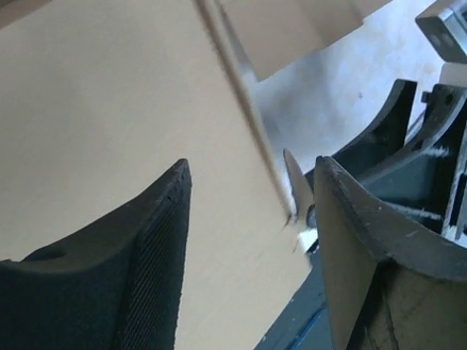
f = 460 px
How far ahead, along the approach direction, is the box at (x=7, y=134) from the gripper fingers? (Unit: centimeters) 1.8cm forward.
What lateral offset do the fingertips have to make up to be aligned with the box at (x=7, y=134)? (Unit: centimeters) Around 9.0cm to the left.
